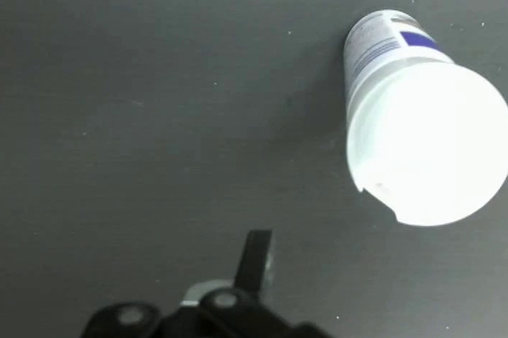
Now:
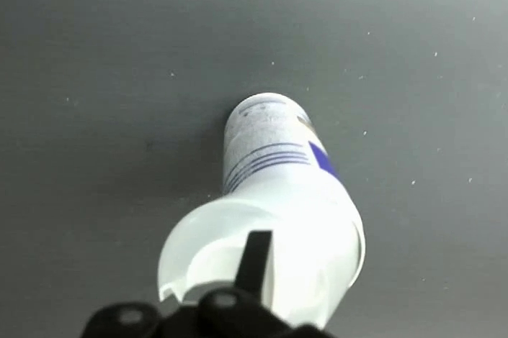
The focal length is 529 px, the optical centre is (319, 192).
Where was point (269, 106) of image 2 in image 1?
[376, 25]
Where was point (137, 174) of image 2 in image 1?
[287, 128]
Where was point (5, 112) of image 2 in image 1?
[173, 109]
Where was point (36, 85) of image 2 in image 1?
[188, 78]
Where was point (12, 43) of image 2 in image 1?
[161, 50]
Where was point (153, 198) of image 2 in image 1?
[306, 146]
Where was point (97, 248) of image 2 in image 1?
[275, 202]
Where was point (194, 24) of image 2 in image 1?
out of view
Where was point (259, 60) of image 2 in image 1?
out of view
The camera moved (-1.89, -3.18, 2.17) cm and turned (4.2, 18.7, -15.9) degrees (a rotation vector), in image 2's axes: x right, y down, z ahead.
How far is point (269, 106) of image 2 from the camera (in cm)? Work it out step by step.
Same point in image 1: (376, 25)
Lens distortion: small
Without the rotation = (376, 25) rotated by (-4.2, -18.7, 15.9) degrees = (242, 64)
Disparity in y = 64 - 106 = -42 px
Pixels from centre = 64 - 192 = -128 px
Depth = (focal length · move down - pixels from centre · move ahead) / disparity = (529 · (-3.18) - (-128) · 2.17) / (-42) = (-1682.22 - (-277.76)) / (-42) = -1404.46 / (-42) = 33.4 cm
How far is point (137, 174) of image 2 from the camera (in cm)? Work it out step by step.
Same point in image 1: (287, 128)
Lens distortion: small
Without the rotation = (287, 128) rotated by (-4.2, -18.7, 15.9) degrees = (122, 132)
Disparity in y = 132 - 174 = -42 px
Pixels from centre = 132 - 192 = -60 px
Depth = (focal length · move down - pixels from centre · move ahead) / disparity = (529 · (-3.18) - (-60) · 2.17) / (-42) = (-1682.22 - (-130.2)) / (-42) = -1552.02 / (-42) = 37.0 cm
